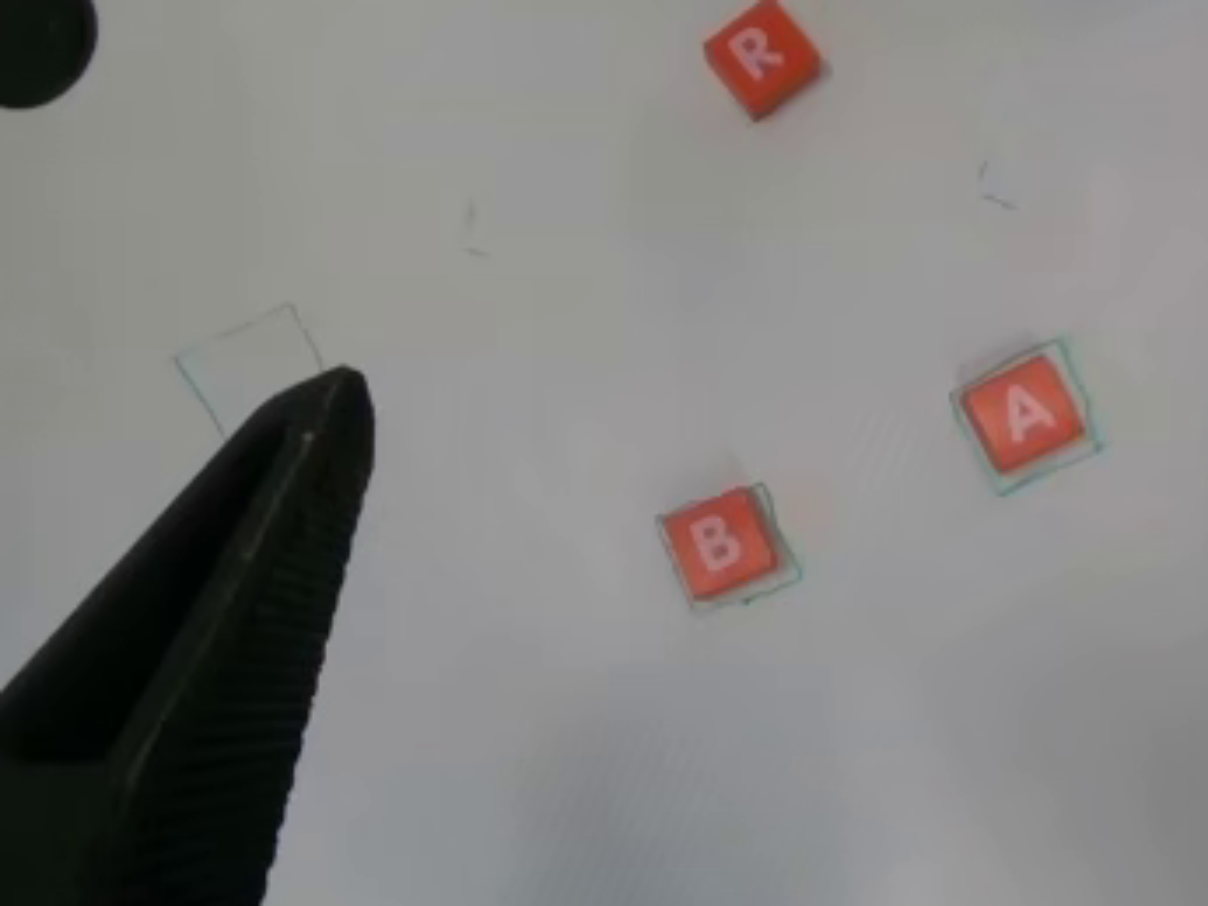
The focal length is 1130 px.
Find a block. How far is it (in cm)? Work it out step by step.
Location: (765, 57)
Edges: (726, 86), (799, 31)
Apparent span = √((799 − 726)² + (86 − 31)²) = 91 px
True span ≈ 3.1 cm
Distance from the camera = focal length × true span / apparent span = 1130 × 3.1 / 91 = 38.5 cm
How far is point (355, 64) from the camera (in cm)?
42.3
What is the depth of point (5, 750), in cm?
7.5
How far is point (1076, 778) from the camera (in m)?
0.371
